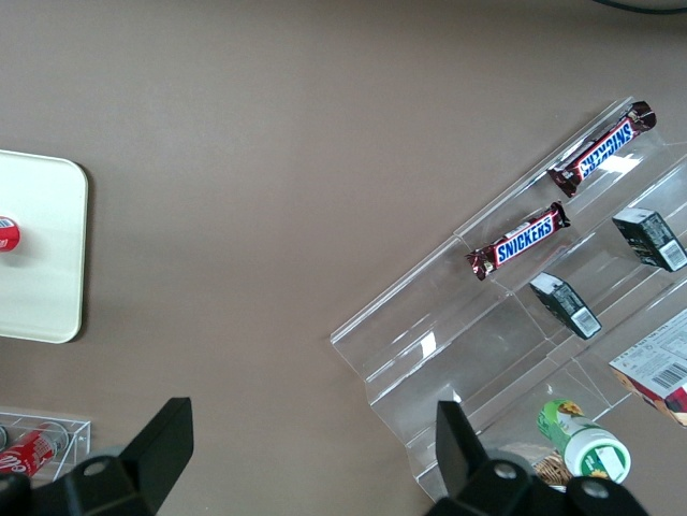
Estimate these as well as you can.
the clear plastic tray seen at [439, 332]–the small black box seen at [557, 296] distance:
17.9 centimetres
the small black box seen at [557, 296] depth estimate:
46.3 centimetres
